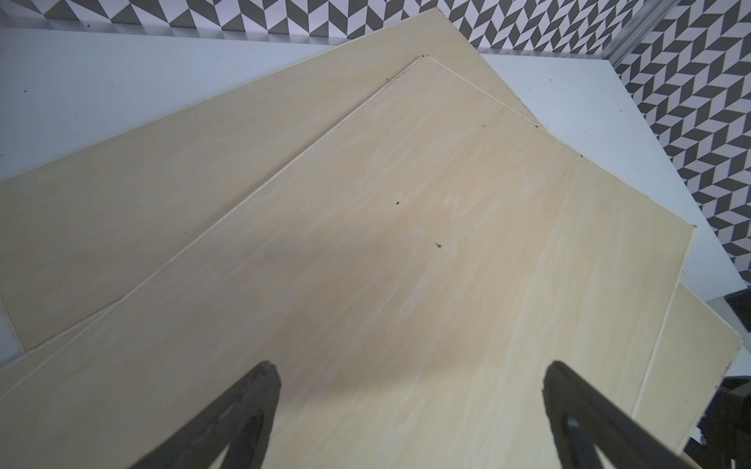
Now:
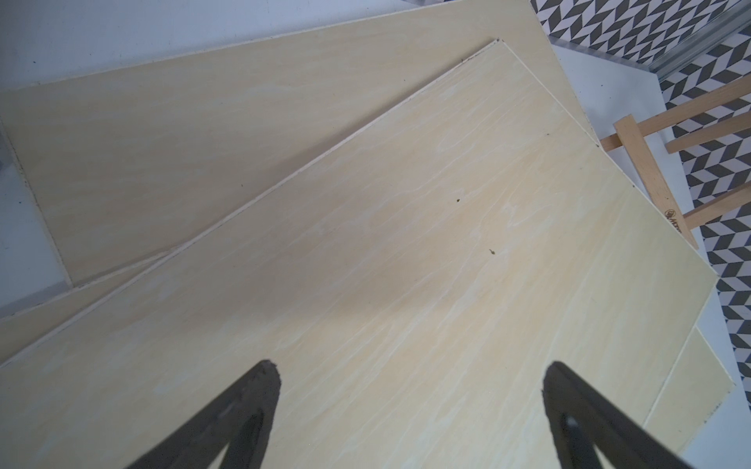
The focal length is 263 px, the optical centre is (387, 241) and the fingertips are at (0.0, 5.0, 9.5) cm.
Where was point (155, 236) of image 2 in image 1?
[103, 289]
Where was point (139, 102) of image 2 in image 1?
[87, 177]
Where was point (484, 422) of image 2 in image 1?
[449, 426]
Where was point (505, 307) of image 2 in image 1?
[459, 299]
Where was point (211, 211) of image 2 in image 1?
[156, 258]
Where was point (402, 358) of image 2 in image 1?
[352, 368]
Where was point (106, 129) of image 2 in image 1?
[58, 204]
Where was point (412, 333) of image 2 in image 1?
[360, 340]
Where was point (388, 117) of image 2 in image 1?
[321, 142]
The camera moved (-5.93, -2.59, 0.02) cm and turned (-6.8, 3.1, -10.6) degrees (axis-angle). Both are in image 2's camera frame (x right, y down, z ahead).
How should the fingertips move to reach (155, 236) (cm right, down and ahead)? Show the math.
Match in image 1: (103, 289)
Lens distortion: small
With the camera's turn undone = (103, 289) rotated by (6.8, -3.1, 10.6) degrees = (70, 202)
Parallax in x = 70 - 155 = -85 px
Pixels from centre = 70 - 387 = -317 px
Depth = (focal length * move right - pixels from centre * move ahead) / parallax = (263 * (-5.93) - (-317) * 0.02) / (-85) = (-1559.59 - (-6.34)) / (-85) = -1553.25 / (-85) = 18.3 cm
Right of the camera: about -16.3 cm
Down from the camera: about -0.4 cm
Offset = (right, down, depth) - fingertips = (-16.3, -0.4, 18.3) - (0.0, 5.0, 9.5) = (-16.3, -5.4, 8.8) cm
Would closing now pinch that exact spot? no
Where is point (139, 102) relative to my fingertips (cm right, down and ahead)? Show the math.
Match in image 1: (87, 177)
Lens distortion: small
With the camera's turn undone = (87, 177) rotated by (6.8, -3.1, 10.6) degrees = (57, 74)
Parallax in x = 57 - 139 = -82 px
Pixels from centre = 57 - 387 = -330 px
Depth = (focal length * move right - pixels from centre * move ahead) / parallax = (263 * (-5.93) - (-330) * 0.02) / (-82) = (-1559.59 - (-6.6)) / (-82) = -1552.99 / (-82) = 18.9 cm
Right of the camera: about -18.0 cm
Down from the camera: about -9.4 cm
Offset = (right, down, depth) - fingertips = (-18.0, -9.4, 18.9) - (0.0, 5.0, 9.5) = (-18.0, -14.4, 9.4) cm
Would closing now pinch that exact spot? no
